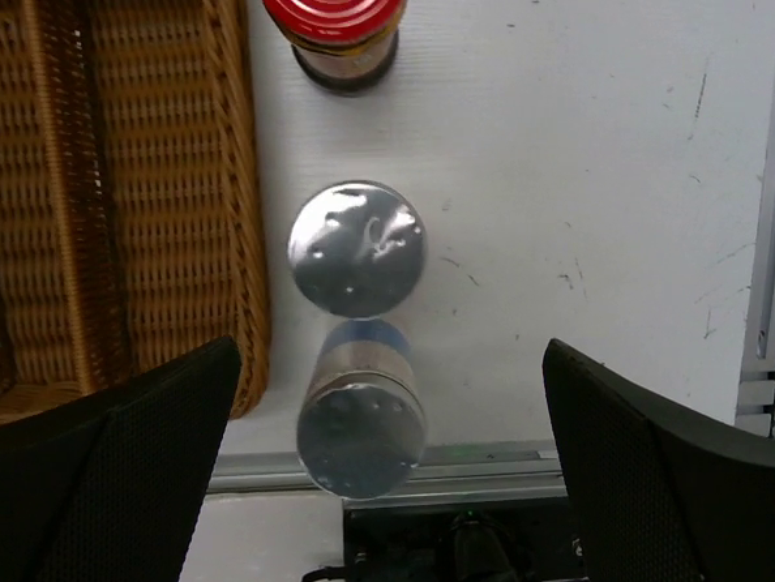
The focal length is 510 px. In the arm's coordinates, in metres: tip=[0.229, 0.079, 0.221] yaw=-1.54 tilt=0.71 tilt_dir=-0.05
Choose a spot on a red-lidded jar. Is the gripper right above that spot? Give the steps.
Red-lidded jar: pixel (339, 17)
Spot straight below the gripper: (386, 303)
Gap right in the picture ≈ -0.017 m
Gap up in the picture ≈ 0.116 m
Picture right, in the arm's axes = (cos(yaw), sin(yaw)) = (cos(-1.54), sin(-1.54)) = (0.031, -1.000)
Picture up, in the arm's axes = (-sin(yaw), cos(yaw)) = (1.000, 0.031)
Move = gap right × picture right + gap up × picture up = -0.017 × (0.031, -1.000) + 0.116 × (1.000, 0.031) = (0.115, 0.021) m
Target = tip + move = (0.229, 0.079) + (0.115, 0.021) = (0.344, 0.100) m
Length of the move = √(0.115² + 0.021²) = 0.117 m
Lined up (within 0.02 m)? 0.117 ≥ 0.02, so no
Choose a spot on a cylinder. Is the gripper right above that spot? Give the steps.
Cylinder: pixel (363, 418)
Spot straight below the gripper: (386, 303)
Gap right in the picture ≈ -0.010 m
Gap up in the picture ≈ -0.049 m
Picture right, in the arm's axes = (cos(yaw), sin(yaw)) = (cos(-1.54), sin(-1.54)) = (0.031, -1.000)
Picture up, in the arm's axes = (-sin(yaw), cos(yaw)) = (1.000, 0.031)
Move = gap right × picture right + gap up × picture up = -0.010 × (0.031, -1.000) + (-0.049) × (1.000, 0.031) = (-0.049, 0.008) m
Target = tip + move = (0.229, 0.079) + (-0.049, 0.008) = (0.180, 0.087) m
Length of the move = √((-0.049)² + 0.008²) = 0.050 m
Lined up (within 0.02 m)? 0.050 ≥ 0.02, so no
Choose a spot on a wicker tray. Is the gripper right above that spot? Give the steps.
Wicker tray: pixel (131, 257)
Spot straight below the gripper: (386, 303)
Gap right in the picture ≈ -0.167 m
Gap up in the picture ≈ 0.005 m
Picture right, in the arm's axes = (cos(yaw), sin(yaw)) = (cos(-1.54), sin(-1.54)) = (0.031, -1.000)
Picture up, in the arm's axes = (-sin(yaw), cos(yaw)) = (1.000, 0.031)
Move = gap right × picture right + gap up × picture up = -0.167 × (0.031, -1.000) + 0.005 × (1.000, 0.031) = (0.000, 0.167) m
Target = tip + move = (0.229, 0.079) + (0.000, 0.167) = (0.229, 0.246) m
Length of the move = √(0.000² + 0.167²) = 0.167 m
Lined up (within 0.02 m)? 0.167 ≥ 0.02, so no
